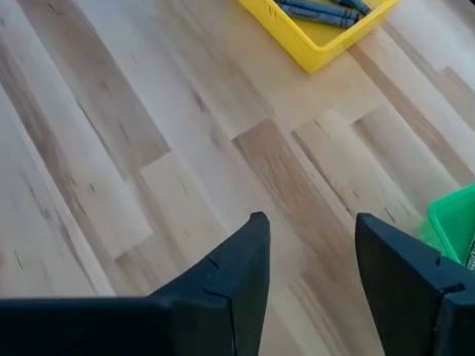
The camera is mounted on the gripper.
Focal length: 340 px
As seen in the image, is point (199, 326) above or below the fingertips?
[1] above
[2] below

[2] below

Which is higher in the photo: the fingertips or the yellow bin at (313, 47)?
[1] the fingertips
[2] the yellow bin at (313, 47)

[2] the yellow bin at (313, 47)

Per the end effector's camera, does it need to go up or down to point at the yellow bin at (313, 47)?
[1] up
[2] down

[1] up

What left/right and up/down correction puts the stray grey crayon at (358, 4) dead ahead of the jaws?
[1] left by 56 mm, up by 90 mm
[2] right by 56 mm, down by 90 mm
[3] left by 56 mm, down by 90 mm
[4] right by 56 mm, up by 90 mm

[4] right by 56 mm, up by 90 mm

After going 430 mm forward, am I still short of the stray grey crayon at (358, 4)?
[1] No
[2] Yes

[1] No

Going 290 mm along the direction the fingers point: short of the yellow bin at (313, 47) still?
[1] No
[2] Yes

[1] No

